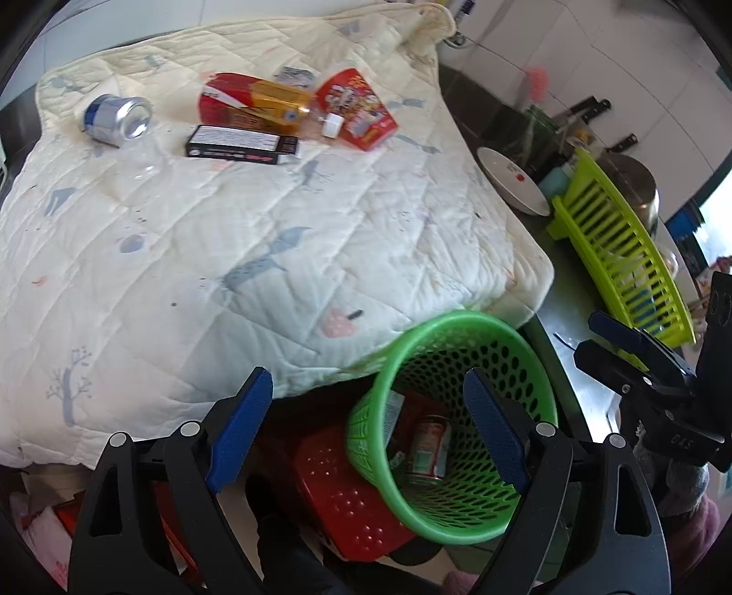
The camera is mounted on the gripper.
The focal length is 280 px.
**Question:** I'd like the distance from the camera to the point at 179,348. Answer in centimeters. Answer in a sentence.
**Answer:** From where the picture was taken, the point at 179,348 is about 15.9 centimeters away.

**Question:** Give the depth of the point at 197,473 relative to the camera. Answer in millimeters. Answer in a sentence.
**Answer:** Measured from the camera, the point at 197,473 is 52 millimeters away.

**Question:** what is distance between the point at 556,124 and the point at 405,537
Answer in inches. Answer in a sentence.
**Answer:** The real-world distance between the point at 556,124 and the point at 405,537 is approximately 37.4 inches.

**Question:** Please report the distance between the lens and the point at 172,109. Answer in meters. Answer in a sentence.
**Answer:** In camera coordinates, the point at 172,109 has a depth of 0.267 meters.

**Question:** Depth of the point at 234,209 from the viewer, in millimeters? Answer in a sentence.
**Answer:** The range from the camera to the point at 234,209 is 226 millimeters.

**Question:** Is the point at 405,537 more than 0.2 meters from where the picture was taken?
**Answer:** Yes

